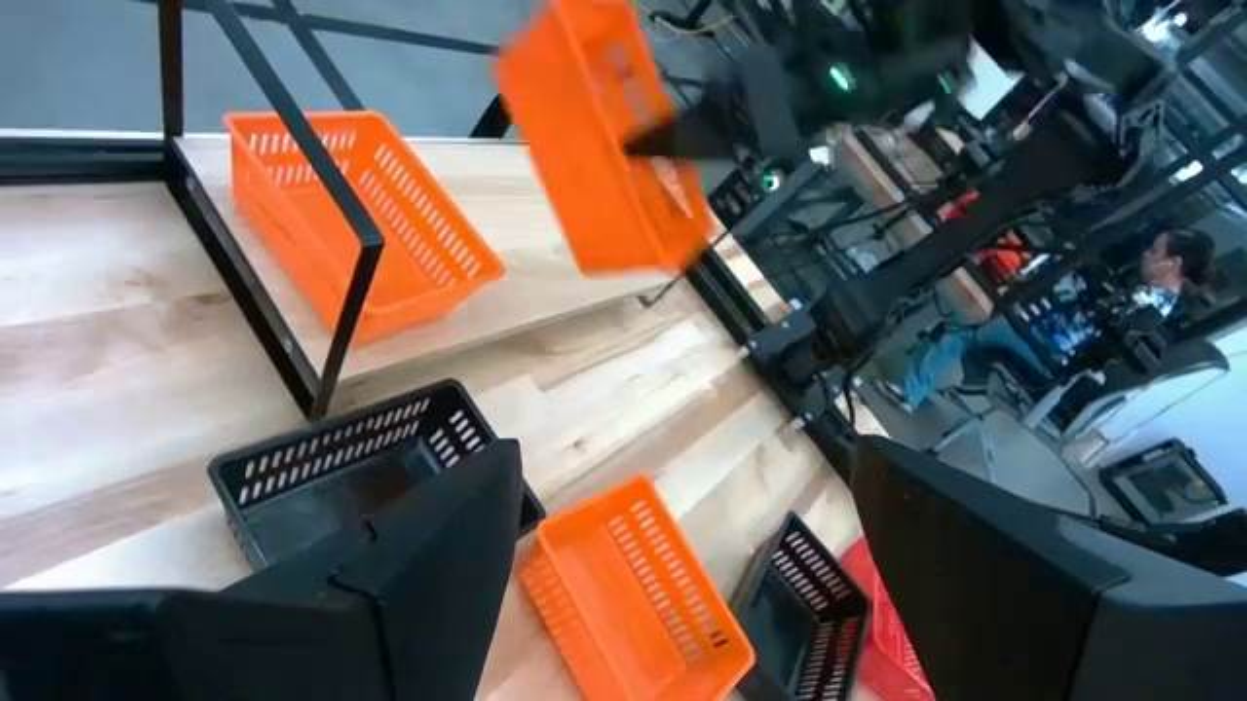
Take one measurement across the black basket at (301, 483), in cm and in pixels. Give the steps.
Actual size ≈ 15.0 cm
Edge pixels: (228, 518), (472, 405)
Size in pixels = √((472 − 228)² + (518 − 405)²) = 269 px
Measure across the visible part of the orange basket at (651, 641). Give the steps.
Actual size ≈ 11.6 cm
Edge pixels: (560, 648), (702, 571)
Size in pixels = √((702 − 560)² + (648 − 571)²) = 162 px
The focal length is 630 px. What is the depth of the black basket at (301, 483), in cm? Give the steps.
Depth = focal length × actual size ÷ size in pixels = 630 × 15.0 ÷ 269 = 35.1 cm
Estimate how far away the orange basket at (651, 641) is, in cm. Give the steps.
Depth = focal length × actual size ÷ size in pixels = 630 × 11.6 ÷ 162 = 45.1 cm
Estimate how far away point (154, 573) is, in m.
0.307
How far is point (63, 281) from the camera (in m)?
0.355
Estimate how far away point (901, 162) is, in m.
2.145
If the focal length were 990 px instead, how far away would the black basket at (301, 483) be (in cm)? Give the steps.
Depth = focal length × actual size ÷ size in pixels = 990 × 15.0 ÷ 269 = 55.2 cm
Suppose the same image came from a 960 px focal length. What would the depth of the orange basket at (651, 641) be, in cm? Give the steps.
Depth = focal length × actual size ÷ size in pixels = 960 × 11.6 ÷ 162 = 68.7 cm
